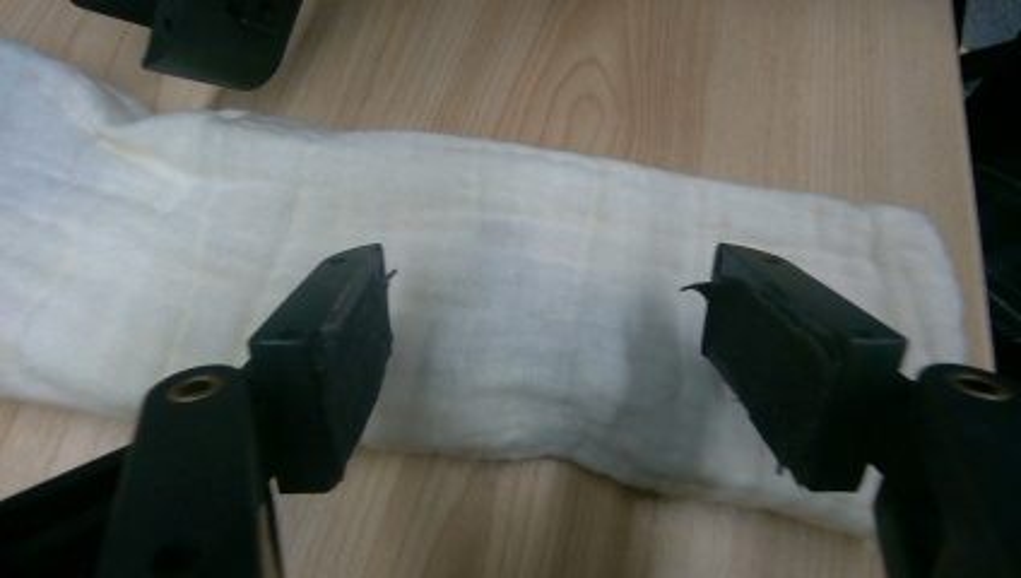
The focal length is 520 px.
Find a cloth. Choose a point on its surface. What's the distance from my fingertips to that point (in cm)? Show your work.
Where the fingertips would meet: pixel (557, 298), depth ~ 11.2 cm
Cloth: pixel (518, 290), depth ~ 12.1 cm
Forward = object depth - fingertip depth = 12.1 - 11.2 = 0.9 cm
Right of the fingertips ~ -0.8 cm
Down from the fingertips ~ -0.2 cm
Straight-line distance = sqrt(forward**2 + right**2 + down**2) = sqrt(0.9**2 + (-0.8)**2 + (-0.2)**2) = 1.2 cm
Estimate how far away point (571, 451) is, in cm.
11.4
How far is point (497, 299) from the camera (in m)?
0.120
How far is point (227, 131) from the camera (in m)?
0.124
